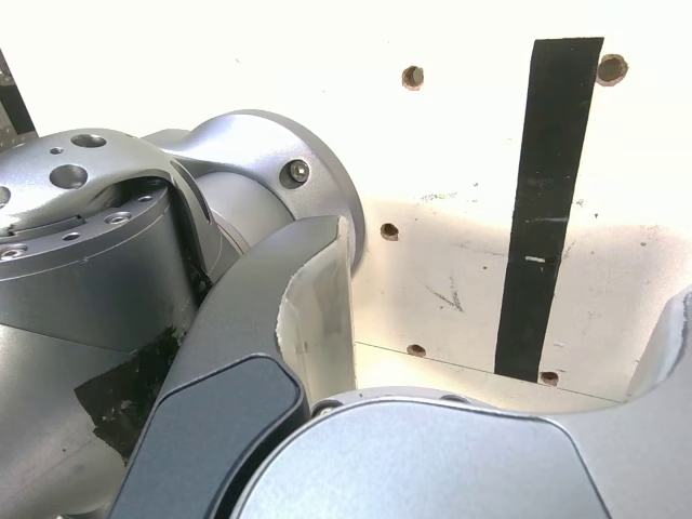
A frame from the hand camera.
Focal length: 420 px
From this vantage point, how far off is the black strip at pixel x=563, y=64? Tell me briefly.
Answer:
Close to 14 centimetres.
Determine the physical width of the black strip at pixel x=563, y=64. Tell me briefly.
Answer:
2 centimetres wide.
